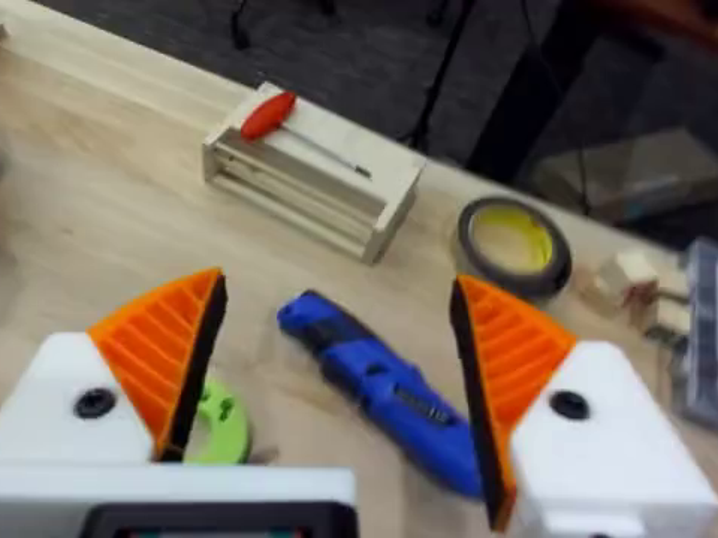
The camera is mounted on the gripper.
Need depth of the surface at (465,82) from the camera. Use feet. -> It's 7.2 ft away.
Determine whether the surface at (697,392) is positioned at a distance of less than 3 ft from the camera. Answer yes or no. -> Yes.
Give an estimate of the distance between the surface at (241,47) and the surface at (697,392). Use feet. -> ~6.5 ft
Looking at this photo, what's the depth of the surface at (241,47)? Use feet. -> Around 6.7 ft.
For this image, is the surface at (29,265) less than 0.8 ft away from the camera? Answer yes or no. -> No.
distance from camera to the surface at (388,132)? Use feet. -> It's roughly 6.4 ft from the lens.
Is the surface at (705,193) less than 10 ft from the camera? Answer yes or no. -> Yes.
